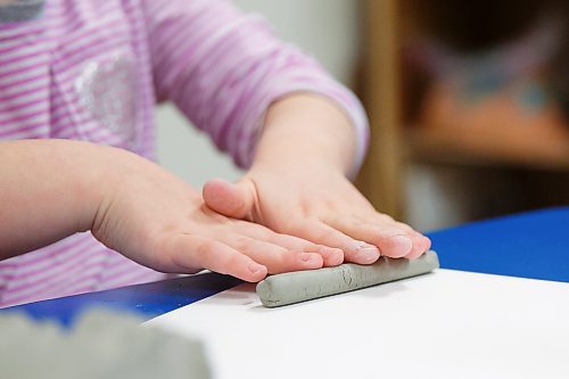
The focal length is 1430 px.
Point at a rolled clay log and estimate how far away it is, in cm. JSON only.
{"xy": [339, 278], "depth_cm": 67.1}
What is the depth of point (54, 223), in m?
0.711
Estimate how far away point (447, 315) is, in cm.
62.9
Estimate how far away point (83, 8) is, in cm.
90.3
